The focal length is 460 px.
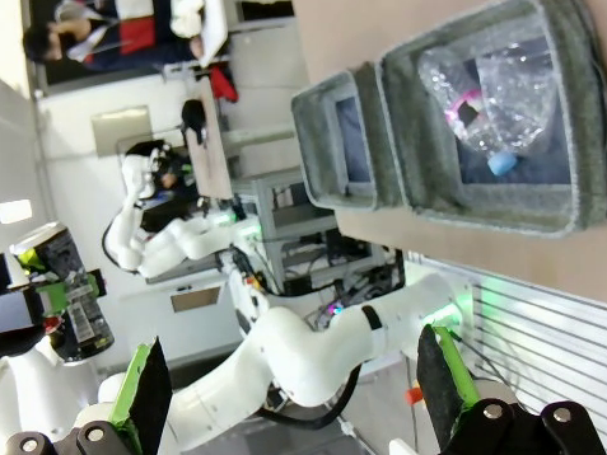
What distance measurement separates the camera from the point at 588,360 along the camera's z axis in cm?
60.0

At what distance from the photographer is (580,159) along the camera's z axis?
0.35 meters

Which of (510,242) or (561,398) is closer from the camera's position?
(510,242)

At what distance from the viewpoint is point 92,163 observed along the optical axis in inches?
217.19

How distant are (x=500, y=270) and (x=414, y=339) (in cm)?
36.0

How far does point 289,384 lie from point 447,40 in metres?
0.60

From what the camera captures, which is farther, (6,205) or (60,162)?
(60,162)

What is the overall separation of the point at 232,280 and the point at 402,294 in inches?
84.12

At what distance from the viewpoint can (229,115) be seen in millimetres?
5729

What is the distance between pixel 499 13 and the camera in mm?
401

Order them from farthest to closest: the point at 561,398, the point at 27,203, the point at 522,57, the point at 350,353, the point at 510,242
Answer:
the point at 27,203
the point at 350,353
the point at 561,398
the point at 510,242
the point at 522,57

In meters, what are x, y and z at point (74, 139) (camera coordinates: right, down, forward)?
(-2.931, -1.142, 5.429)

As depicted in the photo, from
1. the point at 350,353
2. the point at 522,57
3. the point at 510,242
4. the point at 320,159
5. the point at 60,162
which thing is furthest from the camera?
the point at 60,162

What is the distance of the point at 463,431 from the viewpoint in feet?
0.30

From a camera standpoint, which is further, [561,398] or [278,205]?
[278,205]

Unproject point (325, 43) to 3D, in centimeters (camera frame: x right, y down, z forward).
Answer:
(4.7, -36.8, 88.8)

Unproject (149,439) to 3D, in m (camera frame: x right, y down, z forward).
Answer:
(-0.041, 0.058, 0.114)

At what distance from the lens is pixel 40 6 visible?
4885 mm

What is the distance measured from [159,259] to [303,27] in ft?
5.79

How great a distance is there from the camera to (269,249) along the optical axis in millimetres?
2233

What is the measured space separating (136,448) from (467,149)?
55.7 centimetres

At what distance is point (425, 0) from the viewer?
0.57 m

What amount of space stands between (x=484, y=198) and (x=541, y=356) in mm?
339
